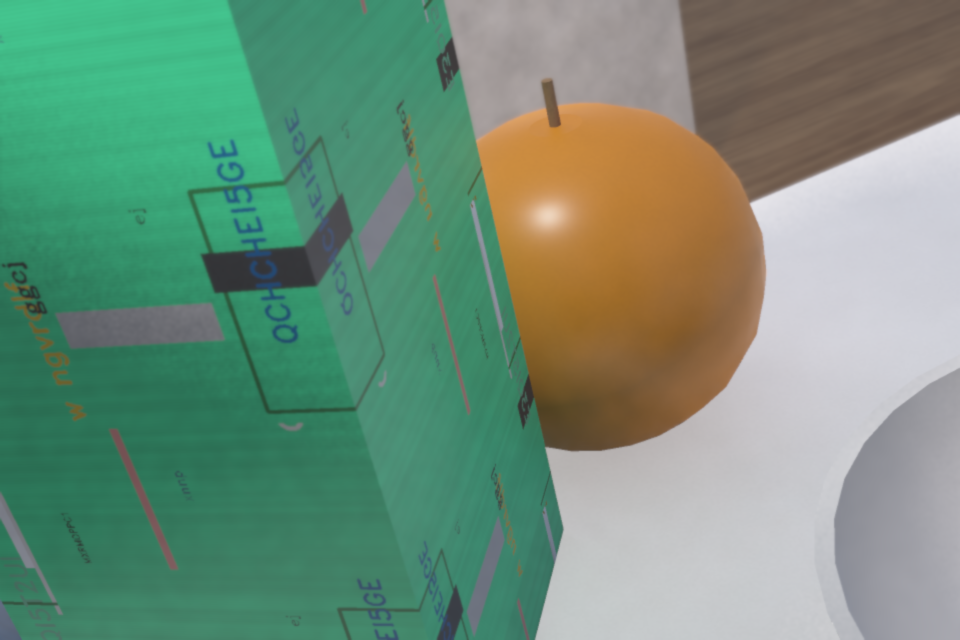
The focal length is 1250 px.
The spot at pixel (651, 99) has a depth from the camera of 179.8 centimeters.
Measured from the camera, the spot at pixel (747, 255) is 26.0 centimeters away.
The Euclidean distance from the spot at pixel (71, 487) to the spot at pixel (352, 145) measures 6.7 centimeters.
